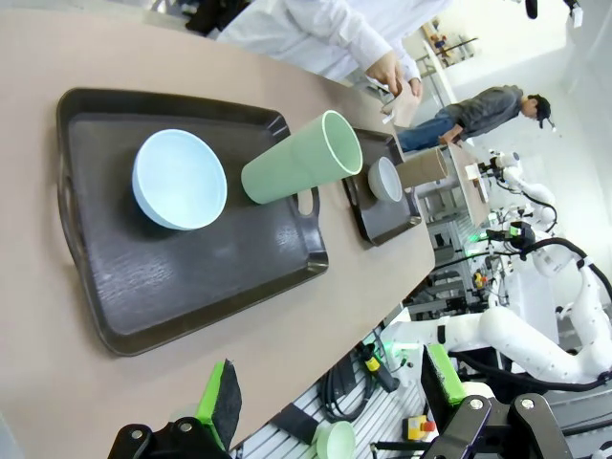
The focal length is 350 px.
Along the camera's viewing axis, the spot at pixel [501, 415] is 7.3 cm out.
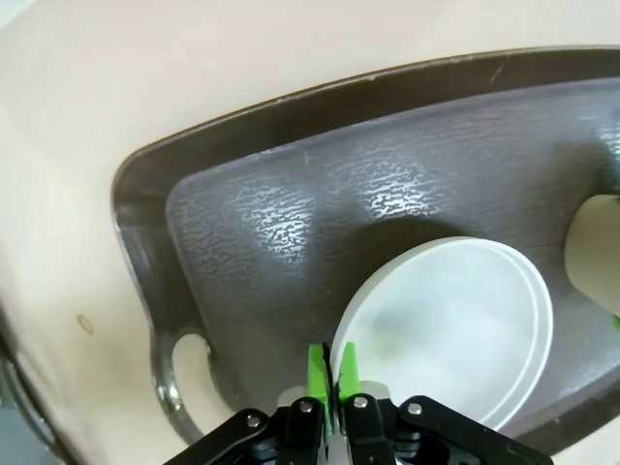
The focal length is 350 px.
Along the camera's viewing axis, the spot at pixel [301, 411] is 9.2 cm out.
